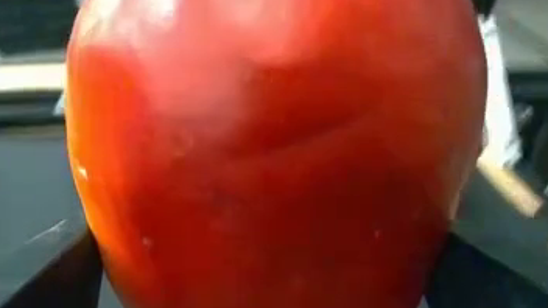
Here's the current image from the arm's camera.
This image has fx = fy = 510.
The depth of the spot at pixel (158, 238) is 7 centimeters.
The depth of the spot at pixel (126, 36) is 7 centimeters.
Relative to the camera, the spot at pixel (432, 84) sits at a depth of 7 centimeters.
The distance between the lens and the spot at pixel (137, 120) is 7 centimeters.
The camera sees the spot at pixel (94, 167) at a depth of 8 centimeters.
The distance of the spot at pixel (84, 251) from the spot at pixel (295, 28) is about 6 centimeters.
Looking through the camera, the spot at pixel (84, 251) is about 9 centimeters away.
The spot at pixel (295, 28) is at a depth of 6 centimeters.
